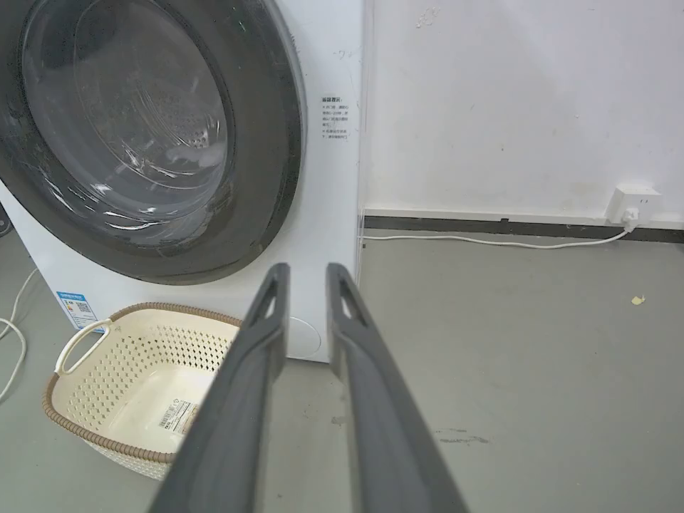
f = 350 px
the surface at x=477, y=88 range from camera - 871 mm
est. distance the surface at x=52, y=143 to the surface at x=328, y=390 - 611 mm
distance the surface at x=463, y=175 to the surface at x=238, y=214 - 746 mm
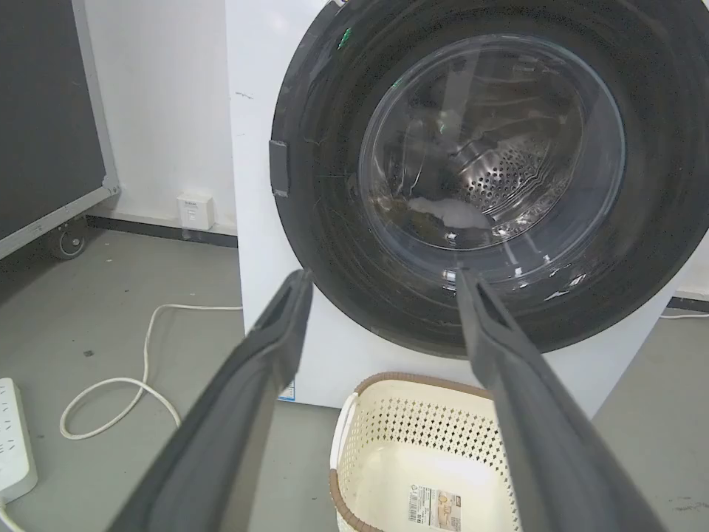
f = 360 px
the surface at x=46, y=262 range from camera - 1068 mm
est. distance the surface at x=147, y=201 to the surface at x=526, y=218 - 1124 mm
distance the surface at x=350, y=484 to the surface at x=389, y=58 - 570 mm
